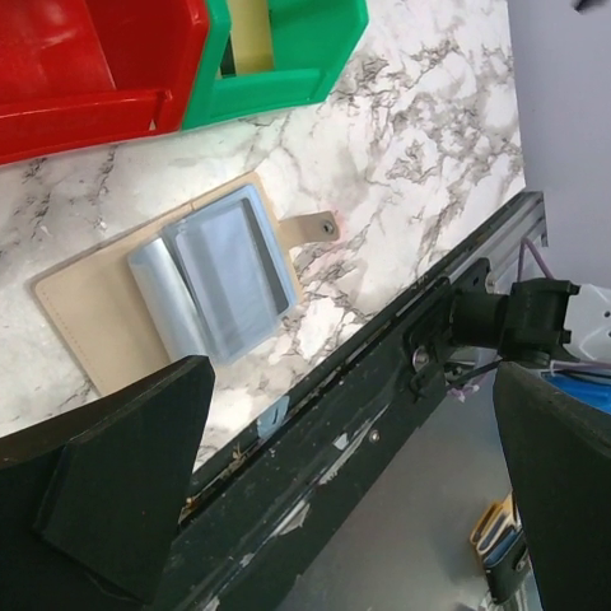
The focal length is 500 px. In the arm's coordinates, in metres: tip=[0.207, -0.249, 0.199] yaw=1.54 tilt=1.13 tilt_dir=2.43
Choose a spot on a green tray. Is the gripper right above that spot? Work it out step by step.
Green tray: at (316, 32)
Where the gripper would land: (78, 328)
Error right in the image ≈ 0.131 m
Error up in the image ≈ 0.181 m
Image right, in the arm's axes = (cos(yaw), sin(yaw)) = (cos(1.54), sin(1.54)) = (0.031, 1.000)
Image up, in the arm's axes = (-sin(yaw), cos(yaw)) = (-1.000, 0.031)
Move = error right * image right + error up * image up = 0.131 * (0.031, 1.000) + 0.181 * (-1.000, 0.031) = (-0.177, 0.137) m
New position = tip + move = (0.207, -0.249) + (-0.177, 0.137) = (0.030, -0.112) m
Distance to move = sqrt((-0.177)^2 + 0.137^2) = 0.224 m
Lined up (within 0.02 m)? 0.224 >= 0.02, so no
